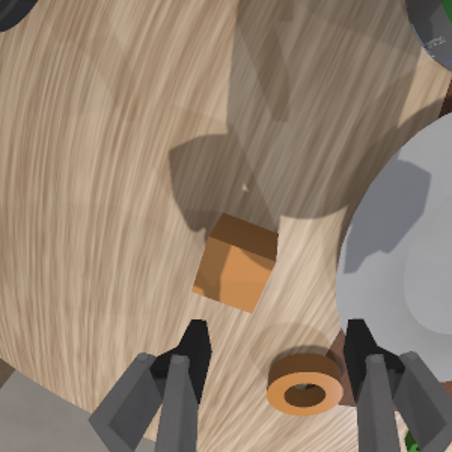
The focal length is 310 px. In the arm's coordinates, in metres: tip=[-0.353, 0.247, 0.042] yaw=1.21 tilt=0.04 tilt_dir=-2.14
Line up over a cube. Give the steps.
Cube: pixel (237, 262)
Spot straight below the gripper: (280, 275)
Gap right in the image ~ -0.021 m
Gap up in the image ~ 0.026 m
Image right, in the arm's axes = (cos(yaw), sin(yaw)) = (cos(1.21), sin(1.21)) = (0.353, 0.936)
Image up, in the arm's axes = (-sin(yaw), cos(yaw)) = (-0.936, 0.353)
Move = gap right * image right + gap up * image up = -0.021 * (0.353, 0.936) + 0.026 * (-0.936, 0.353) = (-0.032, -0.010) m
New position = tip + move = (-0.353, 0.247) + (-0.032, -0.010) = (-0.385, 0.237) m
Distance to move = sqrt((-0.032)**2 + (-0.010)**2) = 0.034 m
Lined up before the move (within 0.02 m)? 0.034 >= 0.02, so no
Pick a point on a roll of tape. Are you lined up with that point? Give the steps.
Roll of tape: pixel (300, 372)
Spot straight below the gripper: (280, 275)
Gap right in the image ~ 0.014 m
Gap up in the image ~ -0.068 m
Image right, in the arm's axes = (cos(yaw), sin(yaw)) = (cos(1.21), sin(1.21)) = (0.353, 0.936)
Image up, in the arm's axes = (-sin(yaw), cos(yaw)) = (-0.936, 0.353)
Move = gap right * image right + gap up * image up = 0.014 * (0.353, 0.936) + (-0.068) * (-0.936, 0.353) = (0.069, -0.011) m
New position = tip + move = (-0.353, 0.247) + (0.069, -0.011) = (-0.284, 0.236) m
Distance to move = sqrt(0.069**2 + (-0.011)**2) = 0.070 m
Lined up (within 0.02 m)? 0.070 >= 0.02, so no
